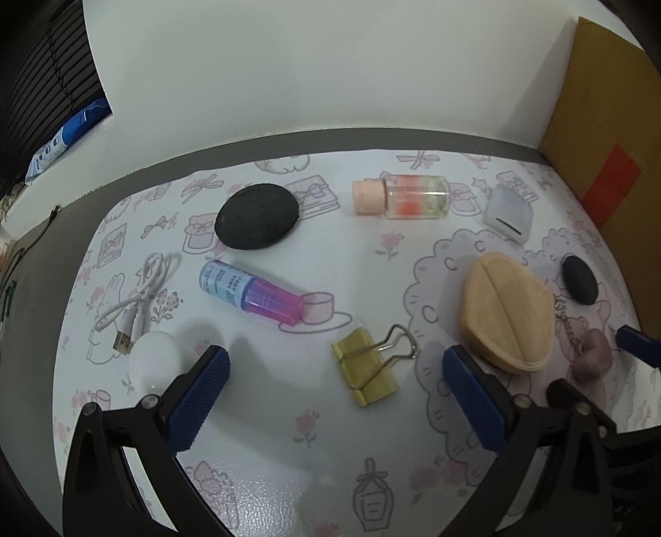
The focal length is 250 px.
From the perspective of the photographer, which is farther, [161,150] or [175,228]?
[161,150]

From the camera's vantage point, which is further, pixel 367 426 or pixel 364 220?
pixel 364 220

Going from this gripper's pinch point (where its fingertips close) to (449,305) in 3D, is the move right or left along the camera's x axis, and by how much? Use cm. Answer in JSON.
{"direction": "right", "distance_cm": 6.0}

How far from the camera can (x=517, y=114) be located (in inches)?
7.72

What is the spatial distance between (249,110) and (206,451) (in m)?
0.267

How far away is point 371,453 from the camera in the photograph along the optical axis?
89 millimetres

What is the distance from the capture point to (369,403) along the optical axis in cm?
9.8

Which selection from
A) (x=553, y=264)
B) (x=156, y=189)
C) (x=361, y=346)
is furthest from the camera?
(x=156, y=189)

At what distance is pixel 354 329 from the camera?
4.71 inches

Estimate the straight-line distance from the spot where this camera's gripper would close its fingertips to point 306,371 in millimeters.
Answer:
27

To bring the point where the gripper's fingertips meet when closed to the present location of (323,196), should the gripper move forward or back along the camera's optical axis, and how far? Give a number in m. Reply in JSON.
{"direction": "forward", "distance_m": 0.038}

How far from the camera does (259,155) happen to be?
203 millimetres

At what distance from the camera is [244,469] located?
0.274ft

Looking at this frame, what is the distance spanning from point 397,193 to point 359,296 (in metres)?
0.063

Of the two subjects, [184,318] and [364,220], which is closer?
[184,318]

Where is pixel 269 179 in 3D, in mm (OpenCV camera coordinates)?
(-52, -72, 182)

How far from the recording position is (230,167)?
195mm

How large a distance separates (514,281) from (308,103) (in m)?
0.223

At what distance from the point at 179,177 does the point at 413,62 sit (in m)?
0.244

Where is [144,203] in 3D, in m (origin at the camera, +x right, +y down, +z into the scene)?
(-0.180, -0.065, 0.181)

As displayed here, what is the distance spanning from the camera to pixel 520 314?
10.1 cm

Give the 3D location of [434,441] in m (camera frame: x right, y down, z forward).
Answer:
(0.044, 0.076, 0.089)

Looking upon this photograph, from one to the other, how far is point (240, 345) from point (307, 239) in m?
0.071

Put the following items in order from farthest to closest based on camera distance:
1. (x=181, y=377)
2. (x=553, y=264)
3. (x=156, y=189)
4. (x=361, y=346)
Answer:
(x=156, y=189)
(x=553, y=264)
(x=361, y=346)
(x=181, y=377)

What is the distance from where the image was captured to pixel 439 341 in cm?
11.4

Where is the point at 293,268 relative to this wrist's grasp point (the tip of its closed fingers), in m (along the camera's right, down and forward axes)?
(-0.024, -0.037, 0.008)
